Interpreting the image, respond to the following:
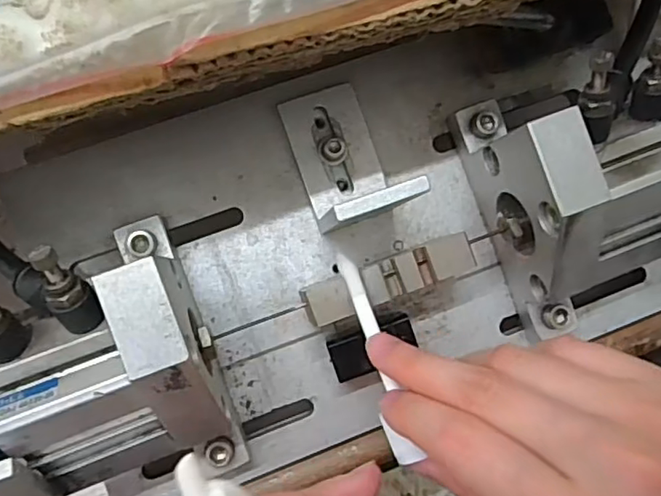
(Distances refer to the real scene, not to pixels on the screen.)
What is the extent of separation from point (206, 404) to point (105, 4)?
133 millimetres

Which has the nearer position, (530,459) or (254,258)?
(530,459)

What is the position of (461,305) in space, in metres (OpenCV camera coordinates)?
(0.060, 0.026, 0.271)

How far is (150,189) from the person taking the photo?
255 millimetres

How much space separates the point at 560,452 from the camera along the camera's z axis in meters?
0.16

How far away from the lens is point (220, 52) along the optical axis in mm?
176

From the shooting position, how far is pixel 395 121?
270 mm

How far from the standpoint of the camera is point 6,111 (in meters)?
0.17

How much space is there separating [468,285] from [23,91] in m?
0.19

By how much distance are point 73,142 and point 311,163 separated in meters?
0.11

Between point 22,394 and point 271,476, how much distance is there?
11.7cm

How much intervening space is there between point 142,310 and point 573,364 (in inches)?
5.50

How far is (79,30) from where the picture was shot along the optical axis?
167 mm

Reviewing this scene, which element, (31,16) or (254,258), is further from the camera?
(254,258)

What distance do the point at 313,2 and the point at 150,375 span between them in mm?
126

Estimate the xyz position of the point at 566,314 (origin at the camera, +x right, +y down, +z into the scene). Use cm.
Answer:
(10.3, 2.9, 25.7)

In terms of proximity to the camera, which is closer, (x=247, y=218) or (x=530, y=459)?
(x=530, y=459)

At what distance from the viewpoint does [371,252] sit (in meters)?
0.27

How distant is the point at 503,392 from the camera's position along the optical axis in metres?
0.18

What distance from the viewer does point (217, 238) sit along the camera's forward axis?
0.845 ft

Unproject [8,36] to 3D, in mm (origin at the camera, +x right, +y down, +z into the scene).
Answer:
(-92, -60, 167)
